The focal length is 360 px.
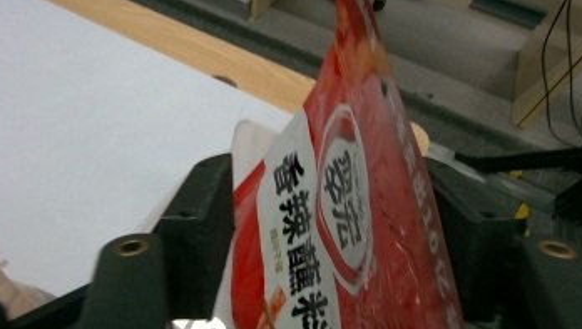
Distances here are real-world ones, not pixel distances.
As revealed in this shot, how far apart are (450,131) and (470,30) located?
0.734 meters

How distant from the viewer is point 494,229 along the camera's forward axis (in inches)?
2.73

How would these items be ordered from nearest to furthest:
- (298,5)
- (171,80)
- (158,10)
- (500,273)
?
1. (500,273)
2. (171,80)
3. (158,10)
4. (298,5)

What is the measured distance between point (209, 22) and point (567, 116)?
1.436m

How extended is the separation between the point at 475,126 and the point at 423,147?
1.076m

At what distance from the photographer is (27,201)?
0.948ft

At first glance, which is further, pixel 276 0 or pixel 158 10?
pixel 276 0

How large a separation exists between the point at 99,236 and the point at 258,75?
26.1cm

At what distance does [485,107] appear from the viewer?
1412mm

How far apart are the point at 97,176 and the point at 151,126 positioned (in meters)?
0.070

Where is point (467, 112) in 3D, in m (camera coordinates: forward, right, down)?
(1.380, 0.670, -0.198)

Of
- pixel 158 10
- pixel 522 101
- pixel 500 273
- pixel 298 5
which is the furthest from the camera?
pixel 298 5

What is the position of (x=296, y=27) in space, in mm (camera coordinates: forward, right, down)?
(1576, 25, -600)

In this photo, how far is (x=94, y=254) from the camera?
0.271 m

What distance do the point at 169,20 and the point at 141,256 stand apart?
1.642ft

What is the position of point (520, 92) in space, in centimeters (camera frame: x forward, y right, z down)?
(140.9, 89.3, -28.0)

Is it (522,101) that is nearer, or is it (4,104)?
(4,104)

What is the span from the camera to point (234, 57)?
0.467 metres

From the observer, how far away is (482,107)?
140.9cm

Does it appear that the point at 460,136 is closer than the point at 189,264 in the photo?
No

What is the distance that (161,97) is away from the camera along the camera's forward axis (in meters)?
0.378

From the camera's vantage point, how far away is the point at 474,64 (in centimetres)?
157.8

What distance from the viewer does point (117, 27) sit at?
468 millimetres
